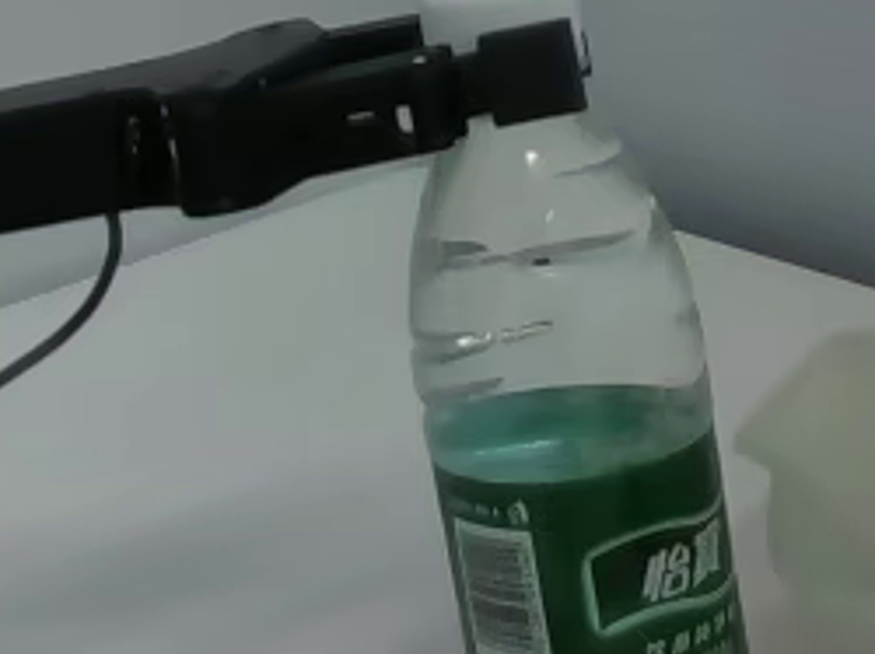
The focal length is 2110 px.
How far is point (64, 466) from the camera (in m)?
0.69
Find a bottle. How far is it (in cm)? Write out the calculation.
Pixel: (558, 320)
Endpoints: (440, 499), (717, 460)
Span in the image = sqrt((717 - 440)^2 + (499 - 460)^2) = 280 px
Actual span: about 5.5 cm
Depth = focal length * actual span / span in the image = 2110 * 5.5 / 280 = 41.4 cm
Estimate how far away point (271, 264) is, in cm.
85.6
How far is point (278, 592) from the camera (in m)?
0.58
